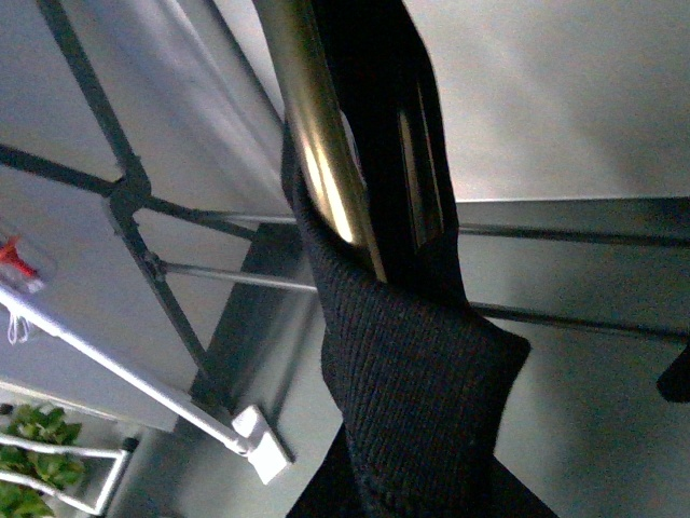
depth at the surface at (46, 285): 0.876 m
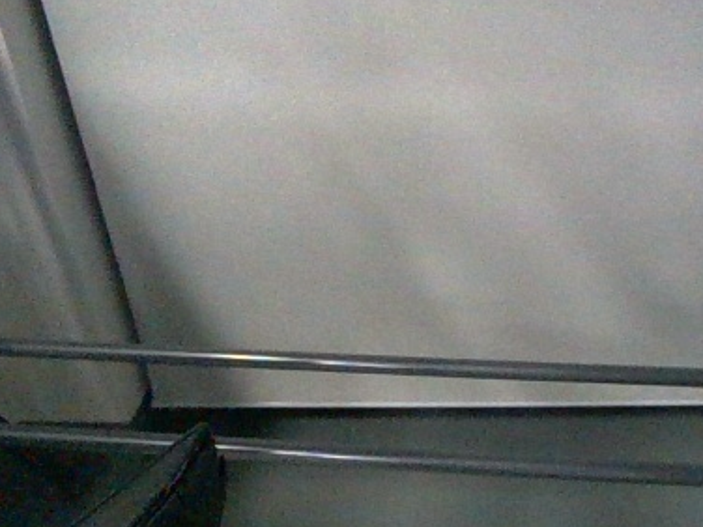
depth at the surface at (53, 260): 1.416 m
